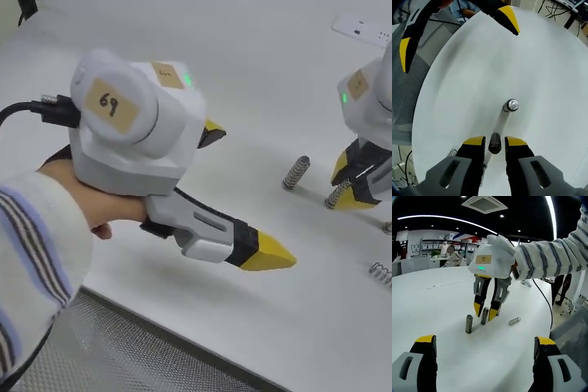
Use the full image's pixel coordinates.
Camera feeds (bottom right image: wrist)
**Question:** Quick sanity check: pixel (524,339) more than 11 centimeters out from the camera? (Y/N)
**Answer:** Y.

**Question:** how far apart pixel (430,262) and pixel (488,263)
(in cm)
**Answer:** 290.4

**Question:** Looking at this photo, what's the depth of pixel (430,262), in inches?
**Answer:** 83.5

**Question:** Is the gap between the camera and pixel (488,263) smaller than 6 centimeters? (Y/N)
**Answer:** N.

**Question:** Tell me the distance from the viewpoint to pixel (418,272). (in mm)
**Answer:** 655

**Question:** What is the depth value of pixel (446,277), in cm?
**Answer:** 60.8

